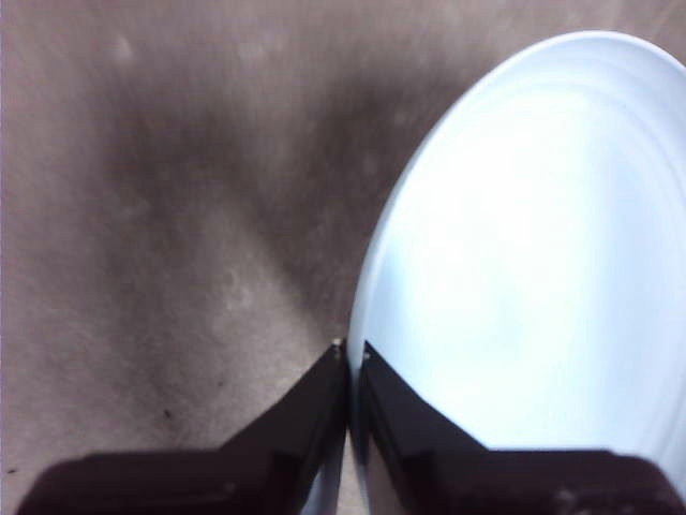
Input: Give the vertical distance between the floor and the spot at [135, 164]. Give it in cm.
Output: It's 0 centimetres up.
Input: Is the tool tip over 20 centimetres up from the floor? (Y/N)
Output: N.
